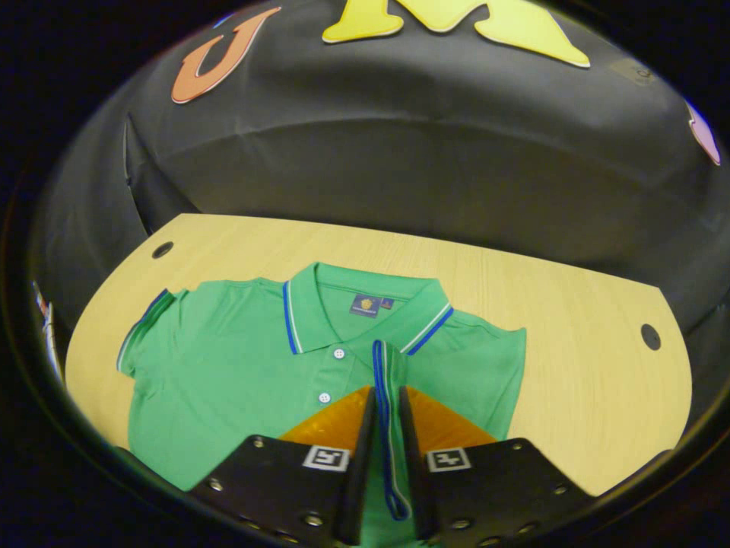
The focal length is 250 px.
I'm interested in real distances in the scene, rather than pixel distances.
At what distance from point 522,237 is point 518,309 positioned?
136 mm

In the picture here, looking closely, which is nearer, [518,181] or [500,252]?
[518,181]

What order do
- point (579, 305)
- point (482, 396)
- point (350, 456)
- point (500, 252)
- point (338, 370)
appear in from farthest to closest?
point (500, 252) → point (579, 305) → point (338, 370) → point (482, 396) → point (350, 456)

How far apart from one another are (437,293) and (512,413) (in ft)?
0.518

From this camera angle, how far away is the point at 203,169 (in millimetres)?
380

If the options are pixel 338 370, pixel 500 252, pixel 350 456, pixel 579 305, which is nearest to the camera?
pixel 350 456

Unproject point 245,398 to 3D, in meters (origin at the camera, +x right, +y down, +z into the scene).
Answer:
(-0.103, 0.114, 0.161)

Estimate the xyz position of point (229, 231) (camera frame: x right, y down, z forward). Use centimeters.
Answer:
(-26.0, -9.1, 40.7)

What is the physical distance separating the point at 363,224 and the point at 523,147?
26.8 centimetres

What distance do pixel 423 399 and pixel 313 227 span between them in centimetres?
34.1

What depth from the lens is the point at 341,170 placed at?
1.055 ft

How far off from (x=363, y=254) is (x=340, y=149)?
17.1cm

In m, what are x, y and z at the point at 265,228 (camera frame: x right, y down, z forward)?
(-0.177, -0.091, 0.403)

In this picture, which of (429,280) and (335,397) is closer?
(335,397)

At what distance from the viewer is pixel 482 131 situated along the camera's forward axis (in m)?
0.214

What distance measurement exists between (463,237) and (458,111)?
0.204 m

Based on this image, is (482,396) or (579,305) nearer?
(482,396)

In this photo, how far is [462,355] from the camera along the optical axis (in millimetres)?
191

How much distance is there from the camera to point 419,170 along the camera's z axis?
0.285m

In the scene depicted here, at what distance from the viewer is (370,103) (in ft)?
0.770

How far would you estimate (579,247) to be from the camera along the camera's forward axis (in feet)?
0.855

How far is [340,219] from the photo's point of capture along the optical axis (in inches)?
15.28

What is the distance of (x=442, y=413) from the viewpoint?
0.334ft
